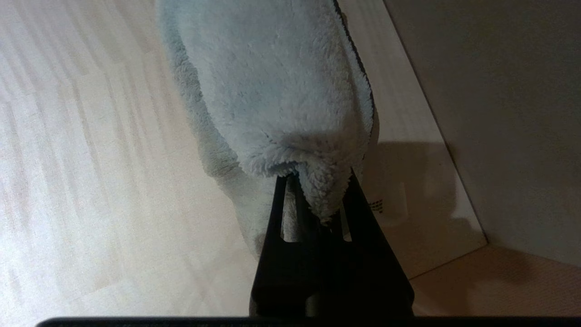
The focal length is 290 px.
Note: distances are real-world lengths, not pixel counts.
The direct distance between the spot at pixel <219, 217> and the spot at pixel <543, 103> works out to 179mm.
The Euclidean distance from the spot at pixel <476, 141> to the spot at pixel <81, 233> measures 251mm.
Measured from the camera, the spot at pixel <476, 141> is 164mm away.
